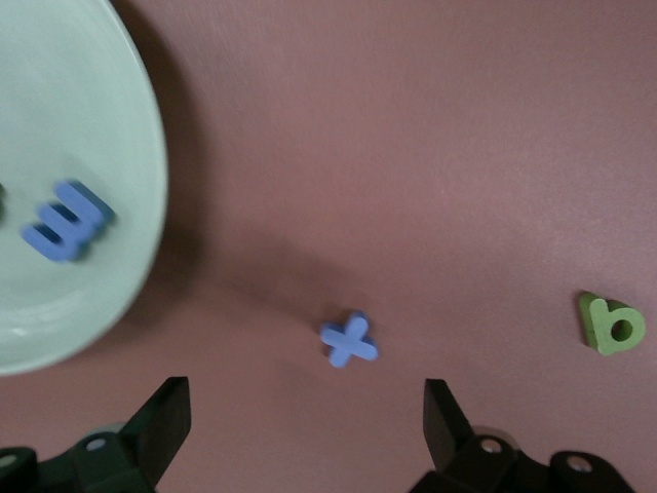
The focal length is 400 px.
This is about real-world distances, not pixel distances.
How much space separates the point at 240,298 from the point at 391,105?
11.6 centimetres

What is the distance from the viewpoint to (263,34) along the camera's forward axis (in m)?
0.167

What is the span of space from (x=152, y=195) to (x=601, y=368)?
9.21 inches

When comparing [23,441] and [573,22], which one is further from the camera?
[23,441]

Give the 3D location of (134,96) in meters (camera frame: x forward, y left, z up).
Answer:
(0.164, 0.082, 0.064)

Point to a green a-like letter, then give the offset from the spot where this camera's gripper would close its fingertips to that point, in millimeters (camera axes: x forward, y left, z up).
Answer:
(612, 324), offset (29, -148, 26)

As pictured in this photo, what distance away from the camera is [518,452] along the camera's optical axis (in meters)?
0.105

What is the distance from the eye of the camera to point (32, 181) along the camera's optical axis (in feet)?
0.592

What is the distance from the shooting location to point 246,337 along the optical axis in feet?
0.671

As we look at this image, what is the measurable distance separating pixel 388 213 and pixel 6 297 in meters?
0.190

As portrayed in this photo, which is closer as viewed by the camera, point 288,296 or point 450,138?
point 450,138

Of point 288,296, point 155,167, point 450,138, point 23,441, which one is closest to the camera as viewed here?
point 155,167

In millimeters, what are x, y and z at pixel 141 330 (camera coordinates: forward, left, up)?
(203, 98, -41)

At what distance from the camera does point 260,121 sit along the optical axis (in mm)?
177

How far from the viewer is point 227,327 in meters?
0.203

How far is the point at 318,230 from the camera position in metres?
0.190

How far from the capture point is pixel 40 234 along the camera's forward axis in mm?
177

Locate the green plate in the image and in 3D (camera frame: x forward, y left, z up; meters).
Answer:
(71, 123), at (0.173, 0.115, 0.056)

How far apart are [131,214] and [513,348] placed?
0.199 metres
